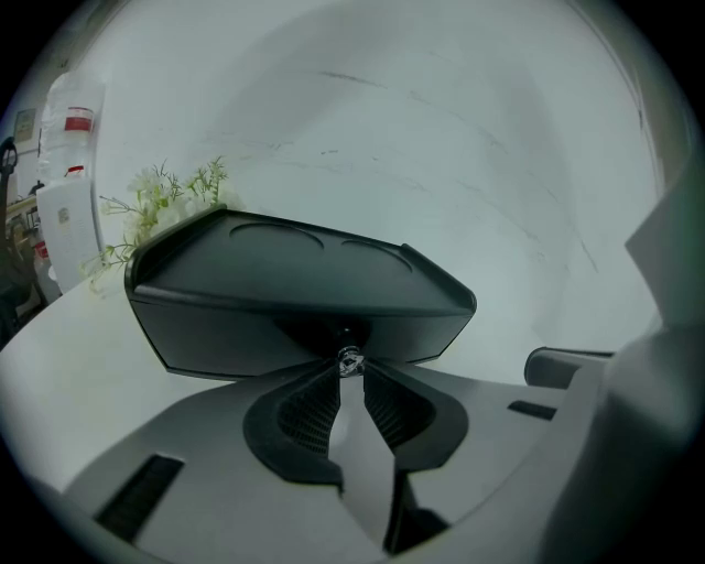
Prompt: From this vantage point, how far off is the small metal drawer knob @ (348, 360) (centimeters)? Round it.
Response: I'd estimate 10 centimeters.

Prompt: Estimate depth: point (296, 144). (Unit: centimeters) Round it.
Response: Its depth is about 20 centimeters.

Prompt: Can you tell how far point (389, 228) is from the camera (centimeters)? Round it.
Response: Around 25 centimeters.

Prompt: Let me know the depth of point (279, 149). (Unit: centimeters) Round it.
Response: 20 centimeters.

Prompt: quick check: point (477, 275) or point (431, 156) closer to cam?
Response: The nearer one is point (431, 156).

Prompt: Depth reading at point (487, 293) (centimeters)? Round it.
Response: About 29 centimeters.

Prompt: Depth reading at point (486, 201) (centimeters)? Round it.
Response: The depth is 21 centimeters.

Prompt: how far is it point (279, 149) to the small metal drawer knob @ (348, 360)
(Unit: centimeters) Round it.
Response: Roughly 29 centimeters in a straight line.

